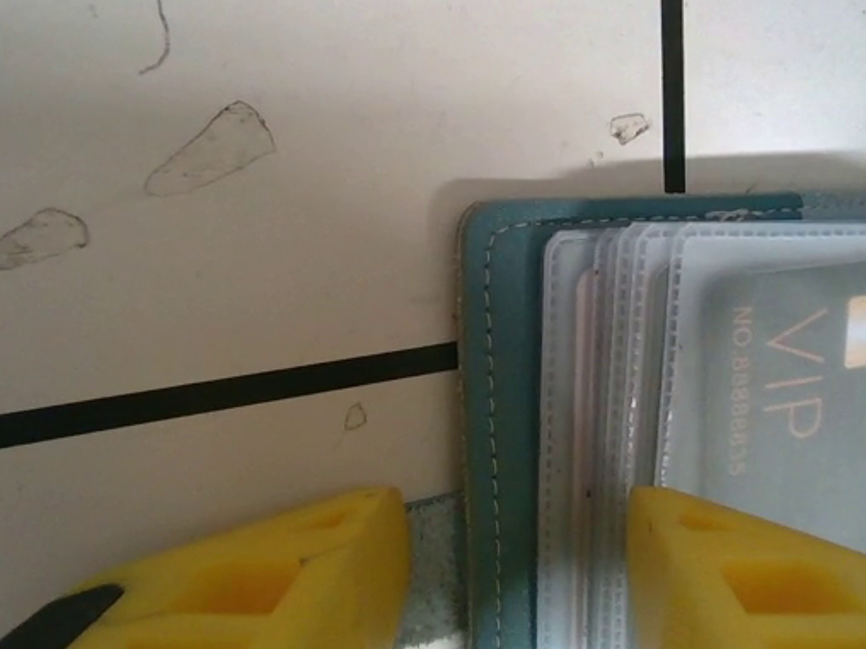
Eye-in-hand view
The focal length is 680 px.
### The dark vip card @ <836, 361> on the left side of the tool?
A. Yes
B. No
B

